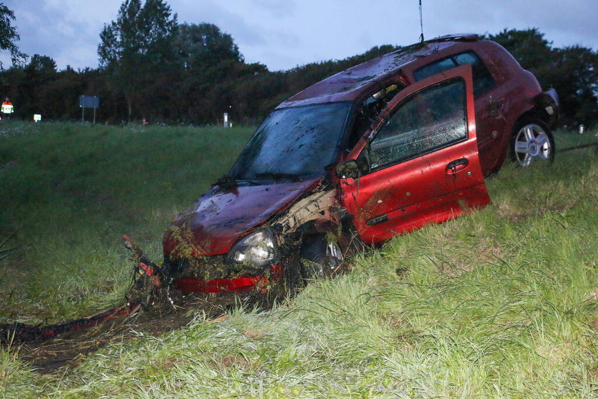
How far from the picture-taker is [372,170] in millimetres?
5551

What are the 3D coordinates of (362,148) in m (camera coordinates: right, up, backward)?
(0.56, 0.45, -5.55)

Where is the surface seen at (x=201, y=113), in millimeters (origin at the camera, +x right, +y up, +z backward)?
(-6700, 5933, -43594)

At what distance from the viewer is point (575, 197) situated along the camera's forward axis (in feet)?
19.5

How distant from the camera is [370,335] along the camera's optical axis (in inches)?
160

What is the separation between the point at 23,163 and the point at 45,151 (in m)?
1.81

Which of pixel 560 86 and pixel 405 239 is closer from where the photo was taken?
pixel 405 239

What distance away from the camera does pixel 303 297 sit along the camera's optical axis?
4.79 m

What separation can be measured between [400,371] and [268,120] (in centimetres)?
405

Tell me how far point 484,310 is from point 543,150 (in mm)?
3977

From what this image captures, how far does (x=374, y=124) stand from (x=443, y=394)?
2.88 m

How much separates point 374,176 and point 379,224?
42 centimetres

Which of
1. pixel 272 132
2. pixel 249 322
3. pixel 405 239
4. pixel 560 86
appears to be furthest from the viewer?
pixel 560 86

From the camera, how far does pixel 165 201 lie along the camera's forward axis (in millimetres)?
11602

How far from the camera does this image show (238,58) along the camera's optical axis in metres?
63.0

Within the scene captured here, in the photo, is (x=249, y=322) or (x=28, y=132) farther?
(x=28, y=132)

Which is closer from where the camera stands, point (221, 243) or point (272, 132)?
point (221, 243)

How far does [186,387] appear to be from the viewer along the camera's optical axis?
3.62m

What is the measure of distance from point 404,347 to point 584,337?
103 cm

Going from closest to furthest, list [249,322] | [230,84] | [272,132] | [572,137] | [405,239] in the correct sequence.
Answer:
1. [249,322]
2. [405,239]
3. [272,132]
4. [572,137]
5. [230,84]

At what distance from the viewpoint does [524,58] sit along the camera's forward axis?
109 feet

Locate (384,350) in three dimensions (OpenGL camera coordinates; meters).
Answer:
(0.53, -0.93, -3.91)

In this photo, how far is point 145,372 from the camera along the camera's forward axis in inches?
152
